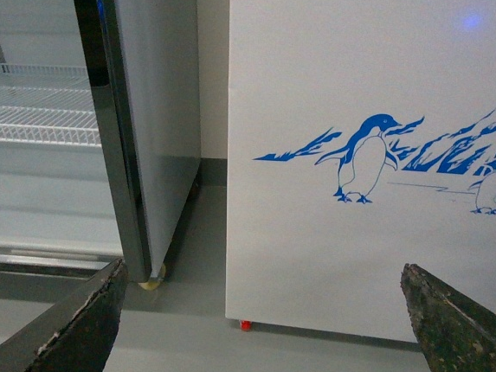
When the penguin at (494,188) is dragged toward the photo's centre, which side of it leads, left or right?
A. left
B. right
A
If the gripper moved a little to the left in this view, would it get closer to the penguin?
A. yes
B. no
B
